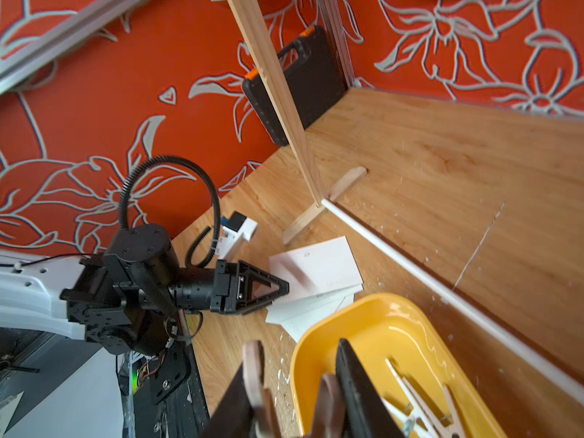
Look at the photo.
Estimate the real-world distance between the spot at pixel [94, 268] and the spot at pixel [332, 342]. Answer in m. 0.325 metres
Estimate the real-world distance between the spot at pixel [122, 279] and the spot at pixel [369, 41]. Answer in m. 0.748 metres
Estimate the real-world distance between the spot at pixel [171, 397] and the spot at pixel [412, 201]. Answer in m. 0.505 metres
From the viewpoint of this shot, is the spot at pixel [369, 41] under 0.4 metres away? No
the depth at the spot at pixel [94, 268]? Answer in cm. 33.3 centimetres
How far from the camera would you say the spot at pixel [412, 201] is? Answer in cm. 42.4 centimetres
